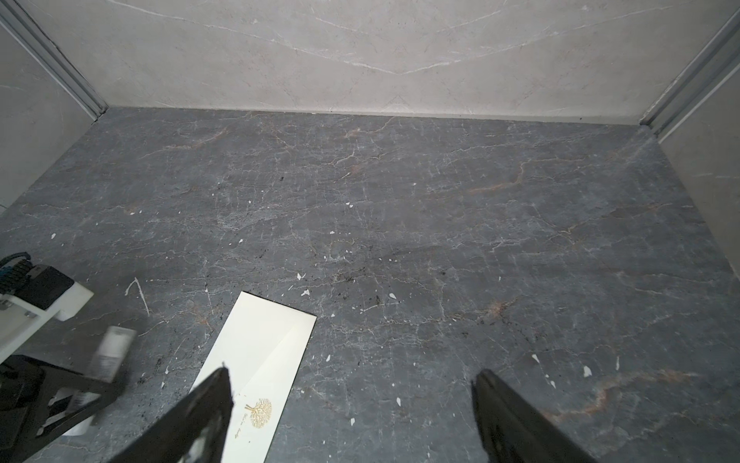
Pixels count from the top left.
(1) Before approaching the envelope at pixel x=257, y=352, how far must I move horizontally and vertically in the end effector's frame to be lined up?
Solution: left 11.0 cm / down 16.6 cm
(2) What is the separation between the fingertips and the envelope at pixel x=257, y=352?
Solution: 25.0 cm
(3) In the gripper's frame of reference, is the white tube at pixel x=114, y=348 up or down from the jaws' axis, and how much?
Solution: down 17.6 cm
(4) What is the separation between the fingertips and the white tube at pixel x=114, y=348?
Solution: 37.9 cm
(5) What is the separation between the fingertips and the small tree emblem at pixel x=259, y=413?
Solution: 23.9 cm
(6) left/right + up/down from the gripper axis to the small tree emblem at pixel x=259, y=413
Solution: left 9.6 cm / down 19.4 cm
